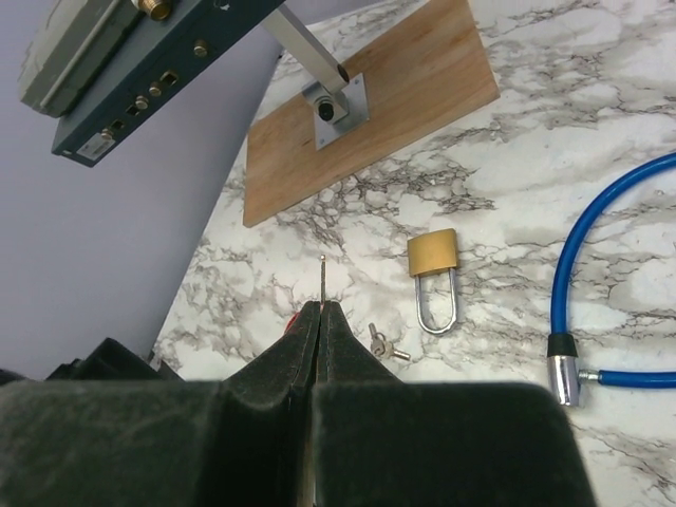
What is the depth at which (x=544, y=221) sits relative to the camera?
0.410 m

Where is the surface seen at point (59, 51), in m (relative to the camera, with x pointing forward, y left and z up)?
(0.394, 0.271, 0.197)

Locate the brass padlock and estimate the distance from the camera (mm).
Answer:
(433, 254), 458 mm

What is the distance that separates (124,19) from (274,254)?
1.184 feet

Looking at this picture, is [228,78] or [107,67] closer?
[107,67]

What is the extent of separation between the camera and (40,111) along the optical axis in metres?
0.438

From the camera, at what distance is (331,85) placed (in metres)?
0.579

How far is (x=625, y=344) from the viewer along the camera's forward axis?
1.100ft

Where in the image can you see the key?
(323, 277)

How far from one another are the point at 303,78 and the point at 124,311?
0.554 m

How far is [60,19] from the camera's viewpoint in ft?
1.297

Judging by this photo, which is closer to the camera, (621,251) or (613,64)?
(621,251)

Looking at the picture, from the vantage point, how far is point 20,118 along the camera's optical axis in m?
0.620

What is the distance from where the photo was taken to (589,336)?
0.353 metres

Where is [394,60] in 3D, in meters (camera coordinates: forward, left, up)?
(0.609, -0.079, 0.288)

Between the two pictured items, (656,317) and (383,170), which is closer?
(656,317)

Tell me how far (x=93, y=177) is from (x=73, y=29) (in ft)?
1.231

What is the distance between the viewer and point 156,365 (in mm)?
761

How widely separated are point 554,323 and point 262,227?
473mm
